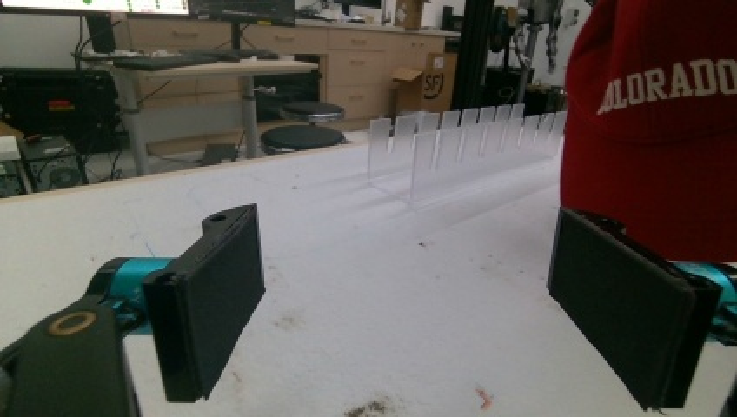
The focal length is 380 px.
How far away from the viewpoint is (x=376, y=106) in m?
3.214

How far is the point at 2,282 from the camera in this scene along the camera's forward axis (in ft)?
0.751

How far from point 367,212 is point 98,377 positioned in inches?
11.77

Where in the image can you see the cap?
(661,122)

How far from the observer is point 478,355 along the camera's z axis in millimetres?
198

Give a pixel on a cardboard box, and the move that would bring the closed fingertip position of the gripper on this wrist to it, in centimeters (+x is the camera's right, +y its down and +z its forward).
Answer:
(426, 82), offset (46.5, -103.9, 297.0)

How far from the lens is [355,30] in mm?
2806

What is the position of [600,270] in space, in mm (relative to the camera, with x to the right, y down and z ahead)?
(50, 13, 81)

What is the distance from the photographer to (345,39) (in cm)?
279.6

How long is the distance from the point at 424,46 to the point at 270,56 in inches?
71.39

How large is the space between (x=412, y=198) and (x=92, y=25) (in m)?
1.673

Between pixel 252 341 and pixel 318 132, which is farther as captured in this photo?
pixel 318 132

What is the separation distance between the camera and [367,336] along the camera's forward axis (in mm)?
206

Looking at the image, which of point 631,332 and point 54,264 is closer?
point 631,332

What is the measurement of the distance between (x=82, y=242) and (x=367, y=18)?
10.619ft

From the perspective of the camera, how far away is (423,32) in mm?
3095

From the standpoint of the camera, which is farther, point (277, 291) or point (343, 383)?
point (277, 291)

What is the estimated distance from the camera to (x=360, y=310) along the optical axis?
22.5cm

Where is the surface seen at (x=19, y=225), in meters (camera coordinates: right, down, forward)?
(-0.271, 0.013, 0.291)
